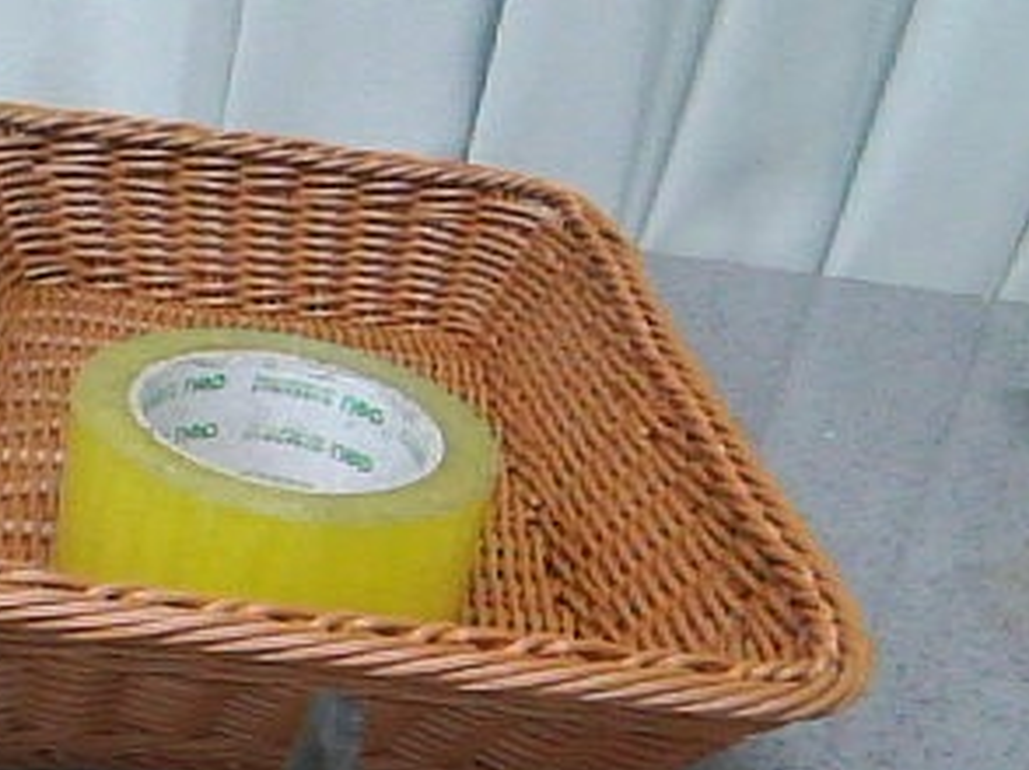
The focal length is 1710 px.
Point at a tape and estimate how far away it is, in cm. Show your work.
Position in the image: (190, 491)
Edges: (69, 441), (489, 495)
Size in the image = √((489 - 69)² + (495 - 441)²) = 423 px
Real size ≈ 10.3 cm
Distance = focal length · real size / size in the image = 1710 · 10.3 / 423 = 41.6 cm
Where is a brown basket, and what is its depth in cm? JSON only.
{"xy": [656, 614], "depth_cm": 45.3}
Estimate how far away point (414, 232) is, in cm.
64.5
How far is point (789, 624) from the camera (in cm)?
40.2
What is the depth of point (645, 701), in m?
0.355
